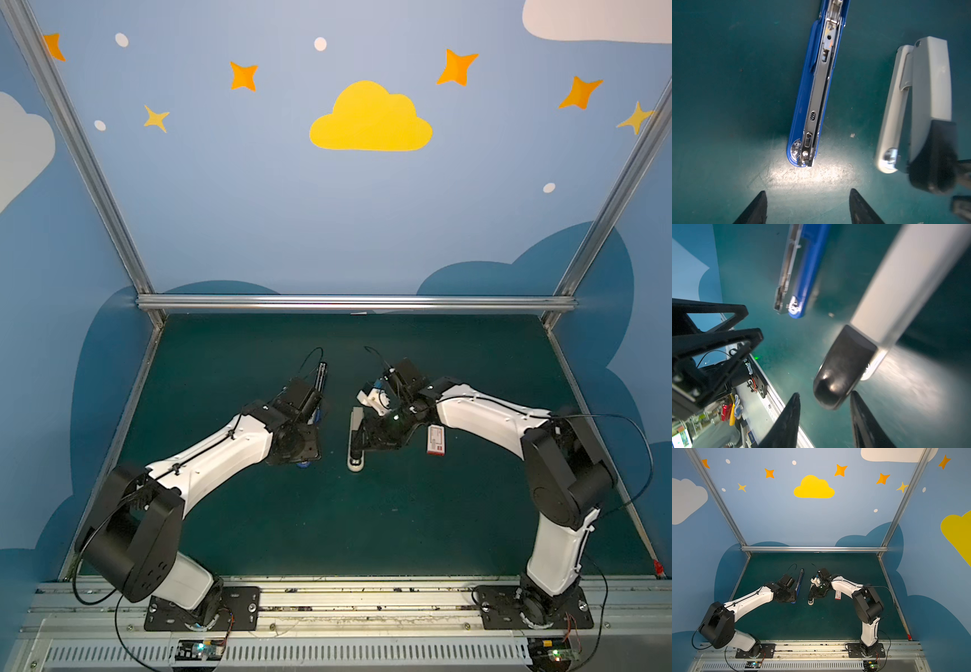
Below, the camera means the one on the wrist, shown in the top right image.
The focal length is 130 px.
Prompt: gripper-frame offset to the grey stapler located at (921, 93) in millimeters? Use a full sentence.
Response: For the jaws to reach the grey stapler located at (921, 93), they need to travel 120 mm to the right, 51 mm up and 65 mm forward.

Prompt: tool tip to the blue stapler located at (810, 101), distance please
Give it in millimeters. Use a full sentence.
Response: The distance from the fingertips to the blue stapler located at (810, 101) is 72 mm.

